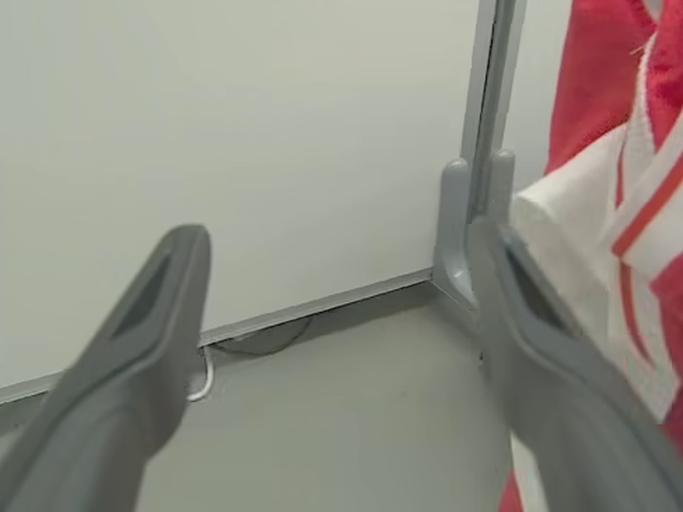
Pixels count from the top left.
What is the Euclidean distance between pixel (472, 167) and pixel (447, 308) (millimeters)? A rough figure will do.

226

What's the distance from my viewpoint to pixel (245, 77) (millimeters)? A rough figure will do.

696

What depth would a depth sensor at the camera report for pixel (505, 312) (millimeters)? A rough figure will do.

82

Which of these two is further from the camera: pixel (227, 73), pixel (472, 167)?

pixel (472, 167)

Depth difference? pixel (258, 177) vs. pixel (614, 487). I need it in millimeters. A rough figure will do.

699

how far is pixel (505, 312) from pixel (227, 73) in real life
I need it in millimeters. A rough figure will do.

646

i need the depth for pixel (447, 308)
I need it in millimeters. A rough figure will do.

1020

